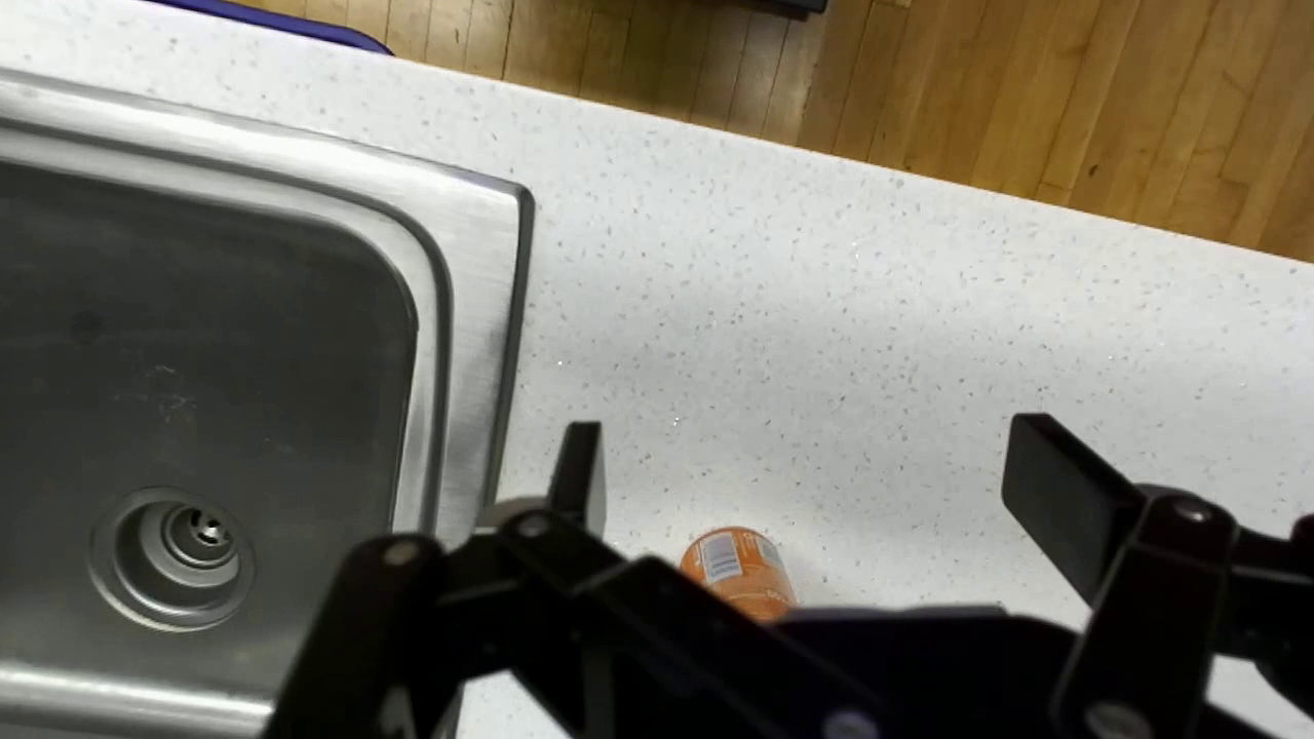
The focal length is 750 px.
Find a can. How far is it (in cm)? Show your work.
Pixel: (732, 562)
Opposite edges: (697, 537), (796, 602)
Size in pixels = sqrt((796 - 697)**2 + (602 - 537)**2) = 118 px
Physical size ~ 6.1 cm
Distance from the camera = focal length * physical size / size in pixels = 750 * 6.1 / 118 = 38.8 cm
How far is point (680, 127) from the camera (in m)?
0.34
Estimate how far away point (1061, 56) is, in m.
1.00
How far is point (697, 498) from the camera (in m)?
0.40
